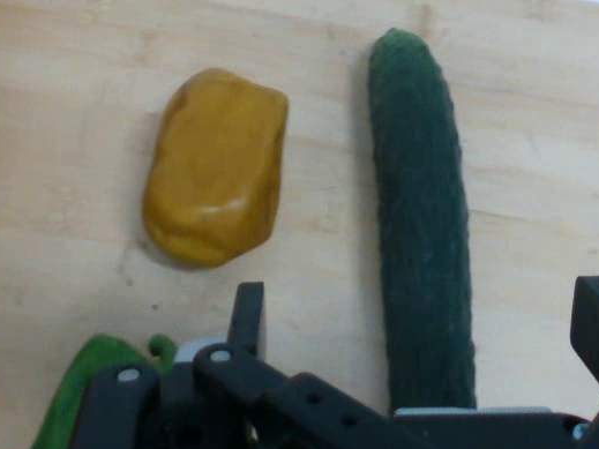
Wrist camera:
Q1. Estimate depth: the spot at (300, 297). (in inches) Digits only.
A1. 12.5

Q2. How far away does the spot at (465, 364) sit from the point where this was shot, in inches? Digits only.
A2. 11.0

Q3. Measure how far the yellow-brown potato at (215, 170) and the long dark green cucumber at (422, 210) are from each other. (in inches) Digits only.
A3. 3.5

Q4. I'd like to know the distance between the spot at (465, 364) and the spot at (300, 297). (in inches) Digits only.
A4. 3.1

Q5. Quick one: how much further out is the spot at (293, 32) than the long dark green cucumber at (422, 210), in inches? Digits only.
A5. 3.1

